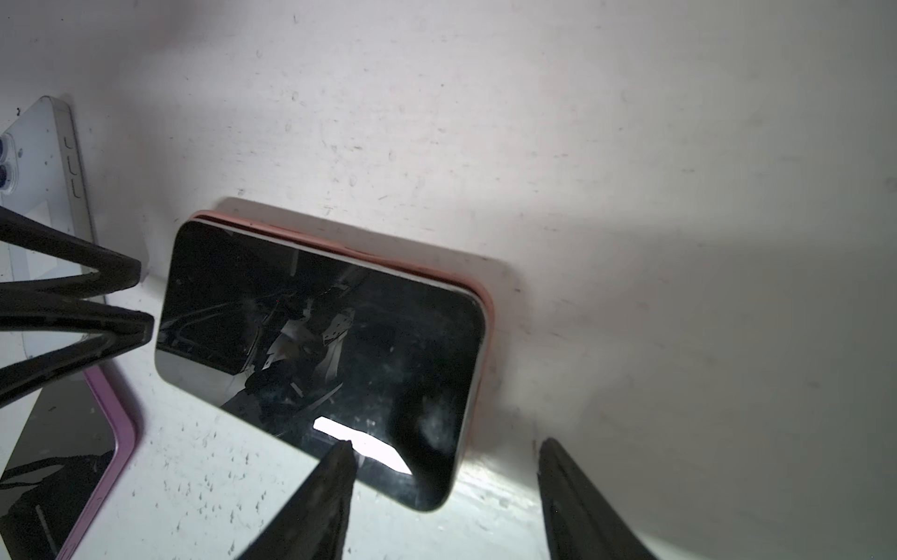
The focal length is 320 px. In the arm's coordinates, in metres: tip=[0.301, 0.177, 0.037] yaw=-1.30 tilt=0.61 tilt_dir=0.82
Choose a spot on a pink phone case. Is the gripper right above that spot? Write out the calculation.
Pink phone case: at (123, 426)
Going straight down, the gripper lands at: (453, 441)
Offset right in the picture ≈ -0.185 m
Offset up in the picture ≈ -0.021 m (measured in the arm's xy plane; from this camera angle, the point appears above the landing spot)
Picture right, in the arm's axes = (cos(yaw), sin(yaw)) = (cos(-1.30), sin(-1.30)) = (0.267, -0.964)
Picture up, in the arm's axes = (-sin(yaw), cos(yaw)) = (0.964, 0.267)
Move = offset right × picture right + offset up × picture up = -0.185 × (0.267, -0.964) + (-0.021) × (0.964, 0.267) = (-0.070, 0.173) m
Goal = tip + move = (0.301, 0.177) + (-0.070, 0.173) = (0.231, 0.350) m
Distance to move = √((-0.070)² + 0.173²) = 0.187 m
Lined up (within 0.02 m)? 0.187 ≥ 0.02, so no
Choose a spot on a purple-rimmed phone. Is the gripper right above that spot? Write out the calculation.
Purple-rimmed phone: at (73, 448)
Going straight down, the gripper lands at: (453, 441)
Offset right in the picture ≈ -0.225 m
Offset up in the picture ≈ -0.036 m
Picture right, in the arm's axes = (cos(yaw), sin(yaw)) = (cos(-1.30), sin(-1.30)) = (0.267, -0.964)
Picture up, in the arm's axes = (-sin(yaw), cos(yaw)) = (0.964, 0.267)
Move = offset right × picture right + offset up × picture up = -0.225 × (0.267, -0.964) + (-0.036) × (0.964, 0.267) = (-0.095, 0.207) m
Goal = tip + move = (0.301, 0.177) + (-0.095, 0.207) = (0.206, 0.384) m
Distance to move = √((-0.095)² + 0.207²) = 0.228 m
Lined up (within 0.02 m)? 0.228 ≥ 0.02, so no
